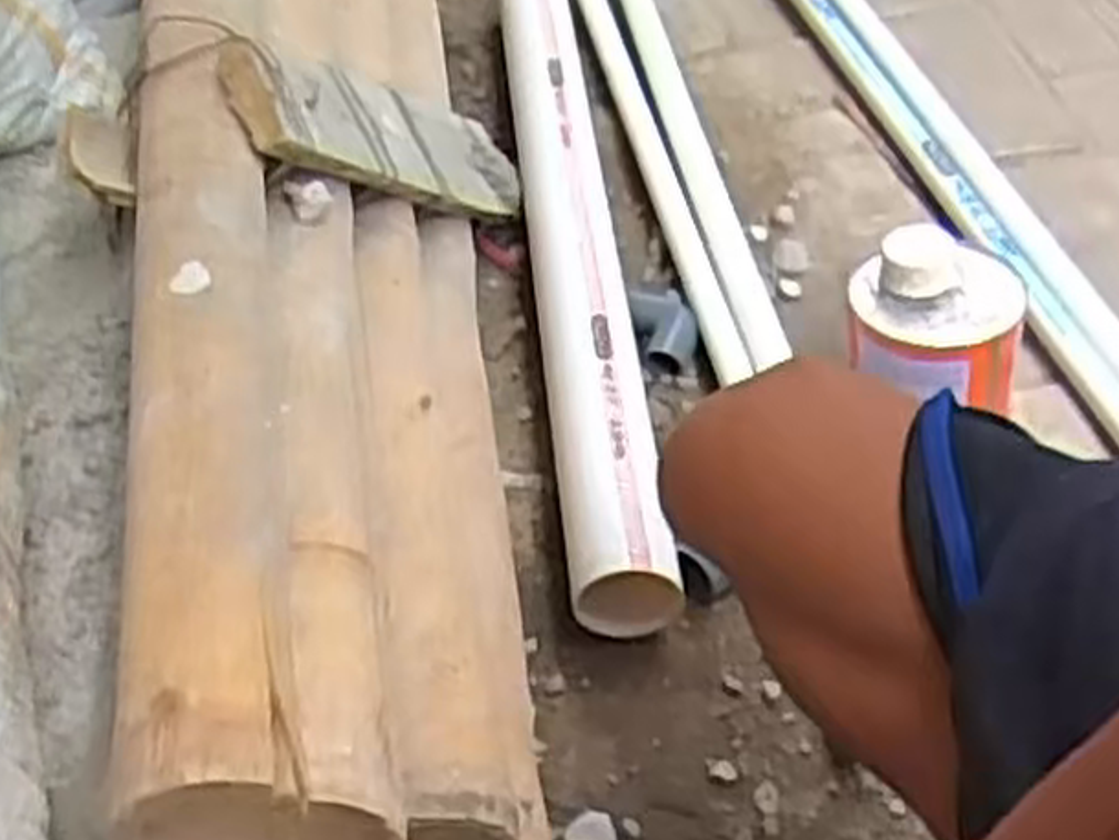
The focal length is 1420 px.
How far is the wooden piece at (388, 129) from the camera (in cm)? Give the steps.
Edge pixels: (222, 90), (519, 178)
Physical size: about 19.3 cm
Size in the image = sqrt((519 - 222)^2 + (178 - 90)^2) = 310 px
Depth = focal length * physical size / size in the image = 1420 * 19.3 / 310 = 88.4 cm
